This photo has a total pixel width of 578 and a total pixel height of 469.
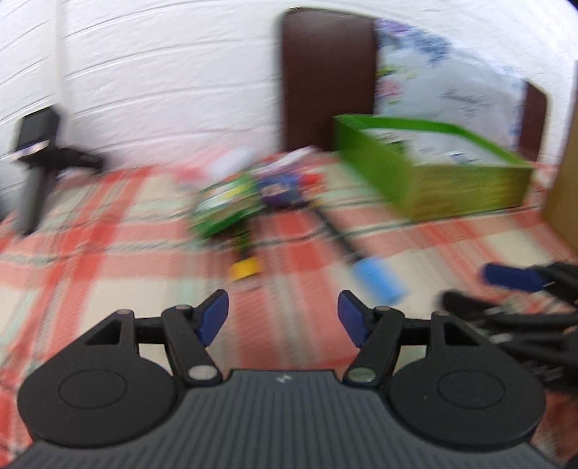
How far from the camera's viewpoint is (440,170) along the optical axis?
0.727 feet

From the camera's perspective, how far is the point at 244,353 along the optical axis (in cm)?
15.2

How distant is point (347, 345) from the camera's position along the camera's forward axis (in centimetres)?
15.6

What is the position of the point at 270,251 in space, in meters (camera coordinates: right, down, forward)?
(-0.010, 0.016, 0.228)

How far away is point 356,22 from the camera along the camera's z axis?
0.317 m

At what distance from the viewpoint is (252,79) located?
371 millimetres

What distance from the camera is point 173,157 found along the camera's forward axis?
42.0cm

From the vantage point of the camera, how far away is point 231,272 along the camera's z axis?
0.207m

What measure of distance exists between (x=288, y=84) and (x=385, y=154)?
20.5cm

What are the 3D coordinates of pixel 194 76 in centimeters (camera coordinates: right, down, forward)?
(-13.5, -24.0, 35.0)

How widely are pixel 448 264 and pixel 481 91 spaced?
472 millimetres

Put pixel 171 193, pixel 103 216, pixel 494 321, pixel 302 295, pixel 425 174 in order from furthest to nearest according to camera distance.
pixel 171 193 → pixel 103 216 → pixel 425 174 → pixel 302 295 → pixel 494 321

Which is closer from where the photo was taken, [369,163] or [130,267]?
[130,267]

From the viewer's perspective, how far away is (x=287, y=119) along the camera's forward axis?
1.326 feet

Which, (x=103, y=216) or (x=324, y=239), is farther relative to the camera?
(x=103, y=216)

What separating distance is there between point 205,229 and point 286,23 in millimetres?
331

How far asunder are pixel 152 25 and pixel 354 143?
35.7 centimetres

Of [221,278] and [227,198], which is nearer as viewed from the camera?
[221,278]

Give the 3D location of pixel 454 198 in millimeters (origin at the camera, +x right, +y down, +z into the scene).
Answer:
(188, -37, 247)

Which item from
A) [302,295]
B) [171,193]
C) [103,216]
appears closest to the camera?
[302,295]

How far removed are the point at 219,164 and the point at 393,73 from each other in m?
0.327

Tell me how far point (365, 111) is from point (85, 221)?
44.2 cm

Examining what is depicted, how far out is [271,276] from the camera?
0.204 meters
